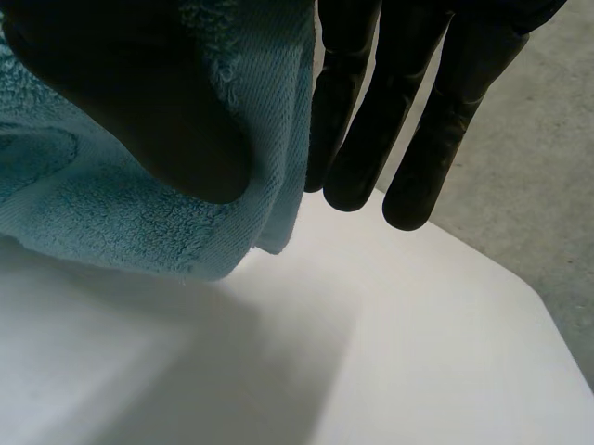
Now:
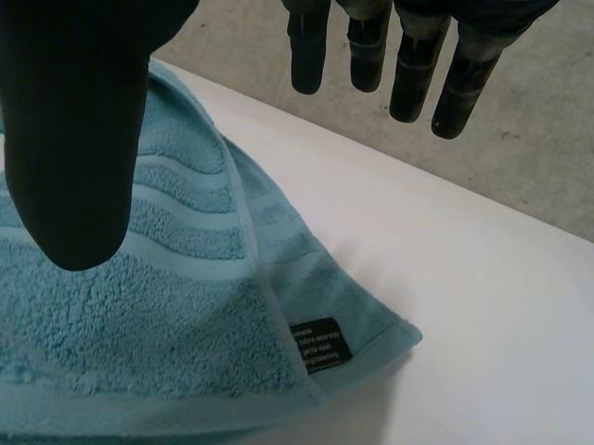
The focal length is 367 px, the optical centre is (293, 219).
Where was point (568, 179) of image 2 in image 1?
[500, 211]
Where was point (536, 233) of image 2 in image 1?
[466, 259]
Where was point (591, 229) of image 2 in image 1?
[514, 260]
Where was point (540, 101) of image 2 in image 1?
[484, 135]
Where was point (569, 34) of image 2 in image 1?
[515, 77]
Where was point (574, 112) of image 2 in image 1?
[512, 150]
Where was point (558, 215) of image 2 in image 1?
[487, 244]
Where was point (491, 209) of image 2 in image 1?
[428, 232]
